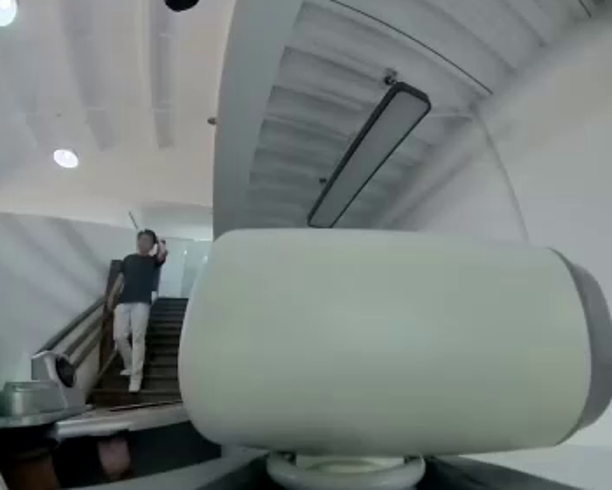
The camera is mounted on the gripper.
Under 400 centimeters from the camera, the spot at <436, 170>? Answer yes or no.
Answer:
yes
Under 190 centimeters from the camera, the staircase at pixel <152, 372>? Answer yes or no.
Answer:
no
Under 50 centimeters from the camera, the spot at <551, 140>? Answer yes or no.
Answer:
no
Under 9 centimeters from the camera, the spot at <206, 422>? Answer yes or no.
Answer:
yes
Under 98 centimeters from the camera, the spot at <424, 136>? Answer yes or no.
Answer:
no
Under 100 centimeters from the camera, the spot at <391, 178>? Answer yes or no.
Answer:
no
